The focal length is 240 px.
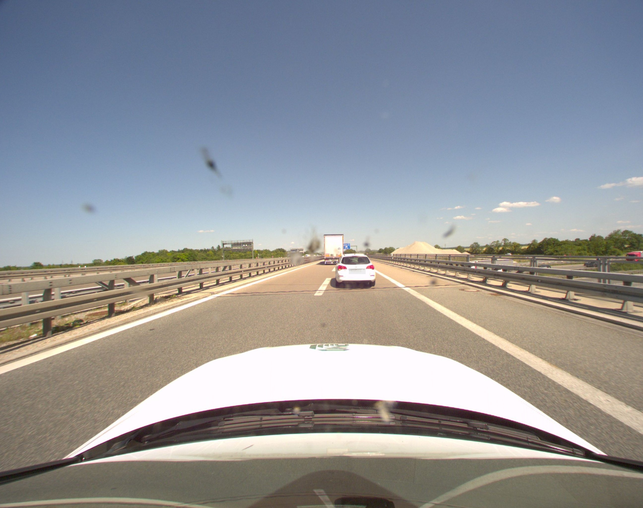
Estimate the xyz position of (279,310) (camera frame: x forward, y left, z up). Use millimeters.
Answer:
(6535, 1254, -1553)

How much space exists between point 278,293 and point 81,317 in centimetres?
548

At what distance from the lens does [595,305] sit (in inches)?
229

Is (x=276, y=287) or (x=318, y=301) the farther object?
(x=276, y=287)

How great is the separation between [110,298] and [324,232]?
26169mm

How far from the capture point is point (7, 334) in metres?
5.14

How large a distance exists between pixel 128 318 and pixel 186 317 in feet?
4.52

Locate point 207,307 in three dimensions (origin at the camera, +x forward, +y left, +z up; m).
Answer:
(7.09, 3.49, -1.60)

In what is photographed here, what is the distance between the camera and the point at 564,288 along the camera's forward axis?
254 inches

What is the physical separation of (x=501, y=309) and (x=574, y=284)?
208 centimetres

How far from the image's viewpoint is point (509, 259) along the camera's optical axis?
1058cm

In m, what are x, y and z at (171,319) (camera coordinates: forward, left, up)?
(5.87, 3.78, -1.61)

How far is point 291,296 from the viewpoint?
28.1 ft

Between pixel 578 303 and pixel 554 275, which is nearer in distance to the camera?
pixel 578 303

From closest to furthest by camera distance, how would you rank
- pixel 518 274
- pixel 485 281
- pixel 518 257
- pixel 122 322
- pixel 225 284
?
pixel 122 322, pixel 518 274, pixel 518 257, pixel 485 281, pixel 225 284

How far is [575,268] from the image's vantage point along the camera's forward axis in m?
7.47

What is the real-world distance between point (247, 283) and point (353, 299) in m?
6.77

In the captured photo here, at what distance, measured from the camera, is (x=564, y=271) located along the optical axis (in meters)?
6.74

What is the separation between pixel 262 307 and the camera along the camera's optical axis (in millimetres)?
6905

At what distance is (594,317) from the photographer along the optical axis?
5.21 m

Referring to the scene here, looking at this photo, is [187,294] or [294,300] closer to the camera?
[294,300]

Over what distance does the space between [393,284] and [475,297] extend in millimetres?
3729

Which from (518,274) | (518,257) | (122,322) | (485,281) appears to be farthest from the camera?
(485,281)
